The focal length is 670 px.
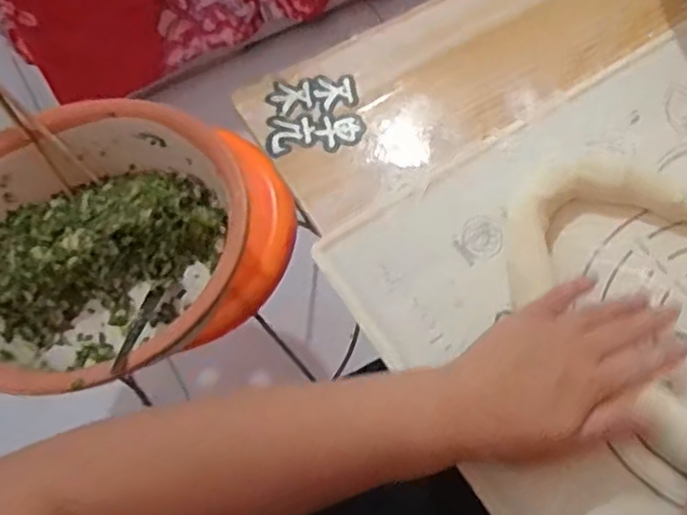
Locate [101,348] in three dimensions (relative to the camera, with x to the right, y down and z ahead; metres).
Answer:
(-0.232, 0.091, 0.758)

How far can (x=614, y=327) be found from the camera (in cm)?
40.3

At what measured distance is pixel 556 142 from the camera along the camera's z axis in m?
0.502

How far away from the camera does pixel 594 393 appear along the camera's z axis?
14.71 inches

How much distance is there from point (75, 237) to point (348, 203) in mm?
342

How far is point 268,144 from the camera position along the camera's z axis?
0.548 m

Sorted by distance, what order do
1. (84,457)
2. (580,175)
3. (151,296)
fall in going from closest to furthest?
(84,457)
(580,175)
(151,296)

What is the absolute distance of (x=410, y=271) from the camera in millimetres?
479

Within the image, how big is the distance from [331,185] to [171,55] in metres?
0.775

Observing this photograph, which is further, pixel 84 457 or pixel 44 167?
pixel 44 167

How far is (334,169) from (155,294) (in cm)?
29.0

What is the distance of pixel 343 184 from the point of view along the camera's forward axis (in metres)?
0.520

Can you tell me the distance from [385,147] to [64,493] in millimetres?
313

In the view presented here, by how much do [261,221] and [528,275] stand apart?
1.356 feet

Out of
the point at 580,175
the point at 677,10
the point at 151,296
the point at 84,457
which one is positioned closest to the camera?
the point at 84,457

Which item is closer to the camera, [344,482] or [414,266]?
[344,482]

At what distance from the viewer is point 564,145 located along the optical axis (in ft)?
1.638

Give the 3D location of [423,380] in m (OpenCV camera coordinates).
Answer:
(0.044, 0.066, 0.359)

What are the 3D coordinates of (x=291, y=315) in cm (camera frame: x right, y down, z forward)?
(-6.6, 8.4, 103.2)

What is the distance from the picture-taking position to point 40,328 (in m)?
0.758

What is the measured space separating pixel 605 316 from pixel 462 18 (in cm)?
30.8

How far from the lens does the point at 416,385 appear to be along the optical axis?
1.171ft
